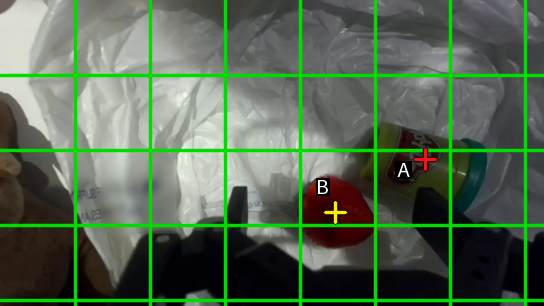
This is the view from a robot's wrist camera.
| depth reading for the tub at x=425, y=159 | 7 inches. |
